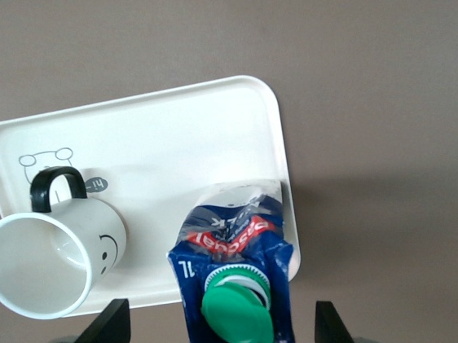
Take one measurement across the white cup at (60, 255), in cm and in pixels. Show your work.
True size ≈ 8.4 cm
Edges: (14, 214), (93, 284)
Size in pixels = √((93 - 14)² + (284 - 214)²) = 106 px
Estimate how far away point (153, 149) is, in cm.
32.3
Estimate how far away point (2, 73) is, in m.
0.314
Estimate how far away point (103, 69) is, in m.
0.310
